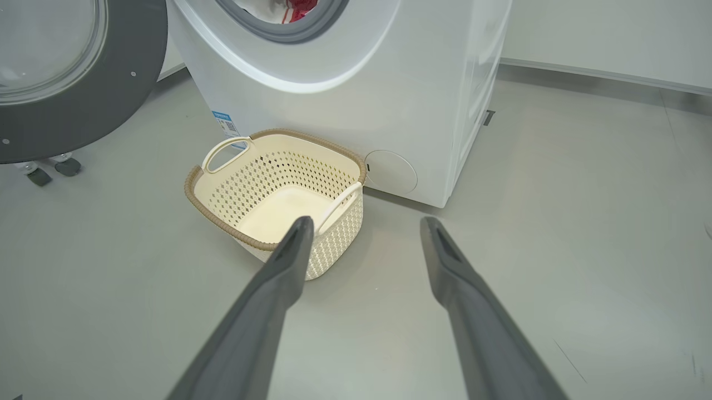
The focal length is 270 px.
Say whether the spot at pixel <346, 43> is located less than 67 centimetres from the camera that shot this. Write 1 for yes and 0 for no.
1

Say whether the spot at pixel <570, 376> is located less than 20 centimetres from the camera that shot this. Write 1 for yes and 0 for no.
0

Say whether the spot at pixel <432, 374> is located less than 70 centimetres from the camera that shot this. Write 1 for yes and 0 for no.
1

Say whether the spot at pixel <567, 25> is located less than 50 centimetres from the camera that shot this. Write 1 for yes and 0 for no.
0

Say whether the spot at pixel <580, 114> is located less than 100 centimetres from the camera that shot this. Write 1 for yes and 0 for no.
1

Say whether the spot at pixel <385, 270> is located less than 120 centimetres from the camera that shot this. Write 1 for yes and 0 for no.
1

